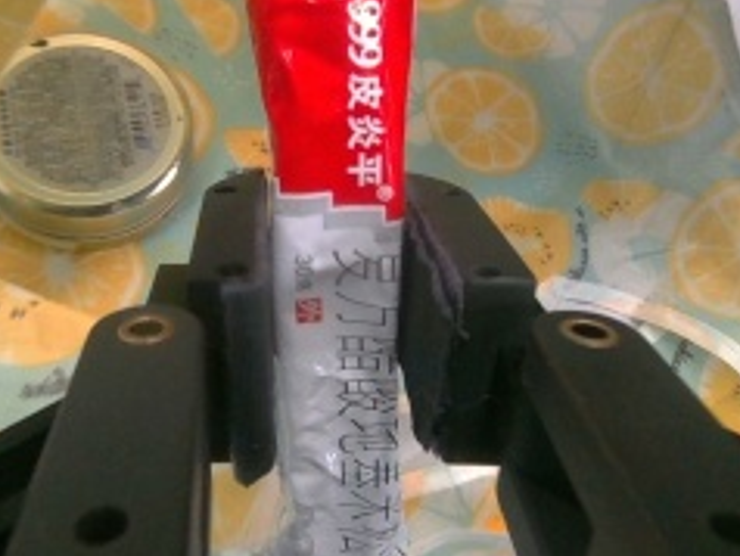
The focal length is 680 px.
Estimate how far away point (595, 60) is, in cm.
26.4
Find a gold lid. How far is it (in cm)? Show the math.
Position in the image: (76, 138)
Edge pixels: (9, 217), (161, 65)
Span in pixels = √((161 − 9)² + (217 − 65)²) = 215 px
True span ≈ 6.8 cm
Depth = focal length × true span / span in pixels = 680 × 6.8 / 215 = 21.5 cm
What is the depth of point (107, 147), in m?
0.204
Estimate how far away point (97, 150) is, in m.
0.203
